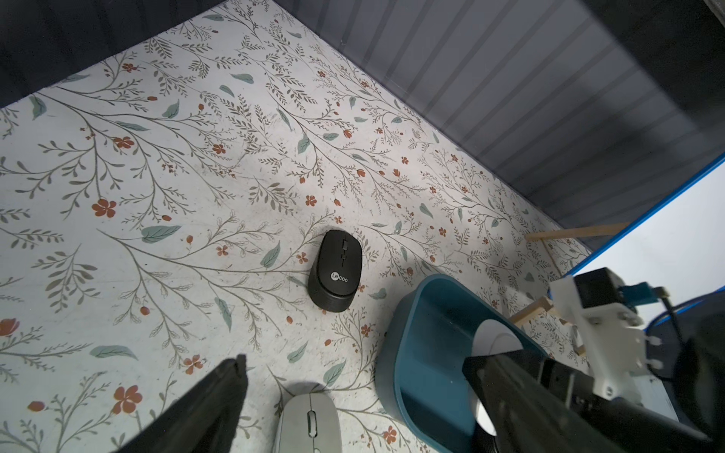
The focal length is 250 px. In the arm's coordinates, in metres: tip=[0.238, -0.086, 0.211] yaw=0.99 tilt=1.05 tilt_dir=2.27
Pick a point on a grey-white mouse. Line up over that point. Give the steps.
Grey-white mouse: pixel (308, 428)
Spot straight below the gripper: (271, 374)
Offset right in the picture ~ 0.032 m
Offset up in the picture ~ -0.039 m
Picture right, in the arm's axes = (cos(yaw), sin(yaw)) = (cos(0.99), sin(0.99)) = (0.549, 0.836)
Picture up, in the arm's axes = (-sin(yaw), cos(yaw)) = (-0.836, 0.549)
Move = offset right * picture right + offset up * picture up = 0.032 * (0.549, 0.836) + (-0.039) * (-0.836, 0.549) = (0.050, 0.005) m
Target = tip + move = (0.238, -0.086) + (0.050, 0.005) = (0.288, -0.081) m
Distance to move = sqrt(0.050**2 + 0.005**2) = 0.050 m
Lined up to begin with (within 0.02 m)? 0.050 >= 0.02, so no
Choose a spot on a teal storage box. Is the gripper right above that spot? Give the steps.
Teal storage box: pixel (421, 385)
Spot straight below the gripper: (271, 374)
Offset right in the picture ~ 0.180 m
Offset up in the picture ~ -0.011 m
Picture right, in the arm's axes = (cos(yaw), sin(yaw)) = (cos(0.99), sin(0.99)) = (0.549, 0.836)
Picture up, in the arm's axes = (-sin(yaw), cos(yaw)) = (-0.836, 0.549)
Move = offset right * picture right + offset up * picture up = 0.180 * (0.549, 0.836) + (-0.011) * (-0.836, 0.549) = (0.108, 0.144) m
Target = tip + move = (0.238, -0.086) + (0.108, 0.144) = (0.346, 0.058) m
Distance to move = sqrt(0.108**2 + 0.144**2) = 0.180 m
Lined up (within 0.02 m)? 0.180 >= 0.02, so no
